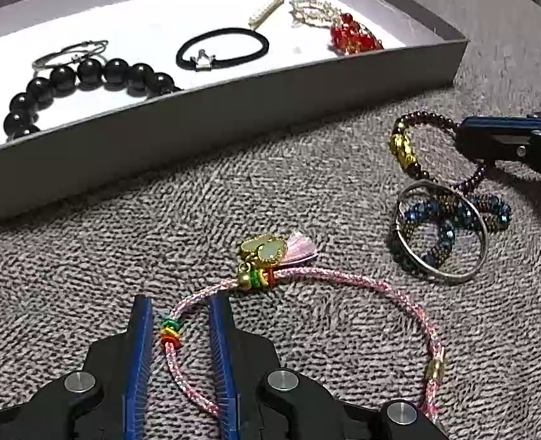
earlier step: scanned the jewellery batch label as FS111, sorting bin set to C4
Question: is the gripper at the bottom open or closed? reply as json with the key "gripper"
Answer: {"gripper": "open"}

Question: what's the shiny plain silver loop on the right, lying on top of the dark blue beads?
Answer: a silver metal ring or bangle

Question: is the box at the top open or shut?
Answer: it's open, with jewellery visible inside.

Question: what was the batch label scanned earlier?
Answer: FS111

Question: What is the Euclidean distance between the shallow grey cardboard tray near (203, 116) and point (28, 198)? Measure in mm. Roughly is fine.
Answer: 71

